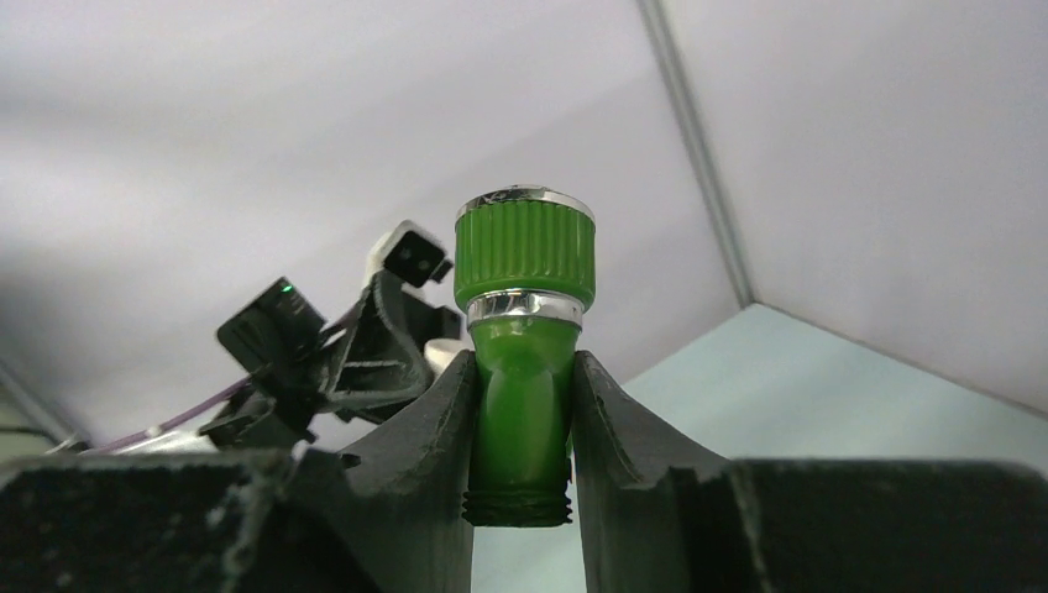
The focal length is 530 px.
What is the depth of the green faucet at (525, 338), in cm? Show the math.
True size ≈ 7.7 cm
Opposite edges: (525, 185), (525, 525)
Size in pixels = 525 − 185 = 340 px
Distance = focal length × true size ÷ size in pixels = 530 × 7.7 ÷ 340 = 12.0 cm
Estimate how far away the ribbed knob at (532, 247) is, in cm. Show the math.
True size ≈ 3.4 cm
Opposite edges: (456, 247), (593, 247)
Size in pixels = 593 − 456 = 137 px
Distance = focal length × true size ÷ size in pixels = 530 × 3.4 ÷ 137 = 13.2 cm
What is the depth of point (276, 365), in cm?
41.8
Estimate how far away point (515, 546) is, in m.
0.715
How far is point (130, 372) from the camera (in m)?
0.734
